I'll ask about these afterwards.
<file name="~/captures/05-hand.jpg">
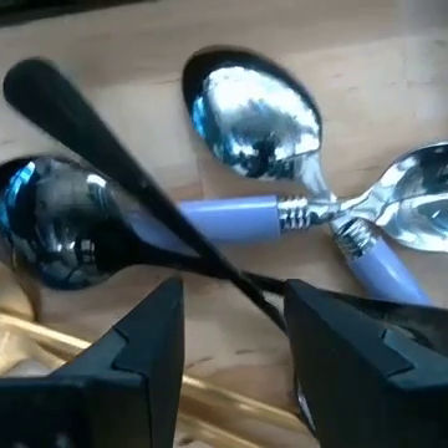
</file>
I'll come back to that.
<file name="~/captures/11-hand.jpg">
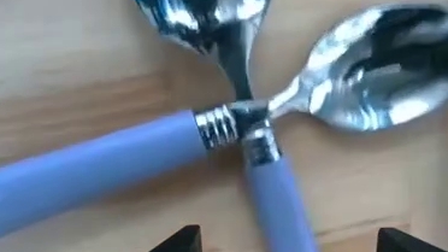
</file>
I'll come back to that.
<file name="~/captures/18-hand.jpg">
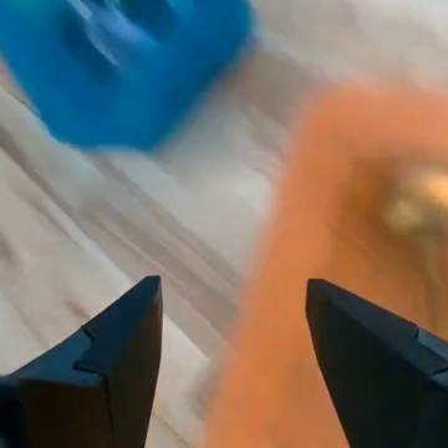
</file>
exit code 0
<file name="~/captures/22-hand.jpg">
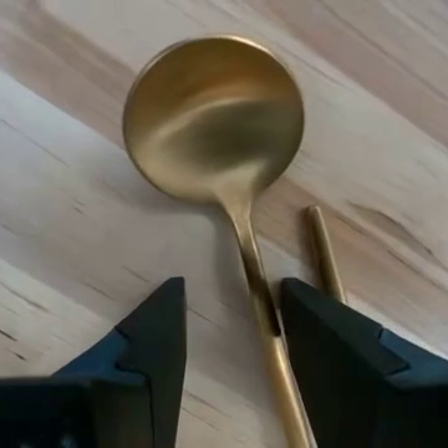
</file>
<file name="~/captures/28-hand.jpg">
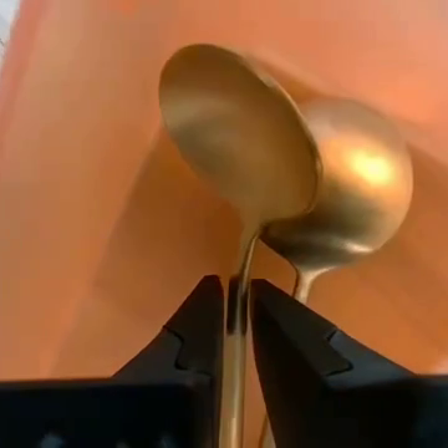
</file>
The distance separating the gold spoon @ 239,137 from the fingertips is 42 mm.
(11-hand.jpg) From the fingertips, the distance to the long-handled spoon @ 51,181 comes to 68 mm.
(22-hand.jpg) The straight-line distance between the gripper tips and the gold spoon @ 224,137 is 45 mm.
